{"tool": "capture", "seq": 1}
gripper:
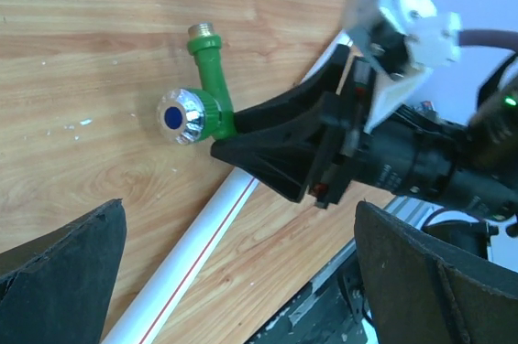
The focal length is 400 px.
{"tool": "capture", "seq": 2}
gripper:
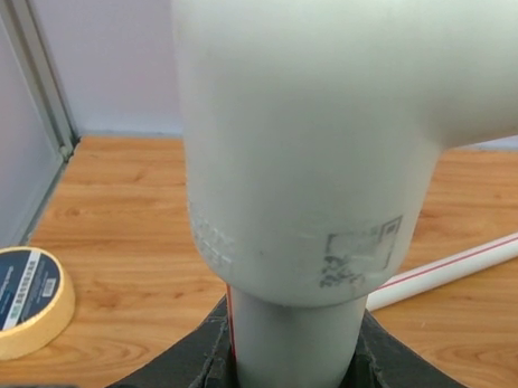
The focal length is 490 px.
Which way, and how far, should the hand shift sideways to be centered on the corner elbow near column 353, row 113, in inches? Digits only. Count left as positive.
-0.3
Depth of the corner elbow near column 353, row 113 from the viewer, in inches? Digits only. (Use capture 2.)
2.0
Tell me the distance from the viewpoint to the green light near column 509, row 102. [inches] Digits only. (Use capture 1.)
7.6
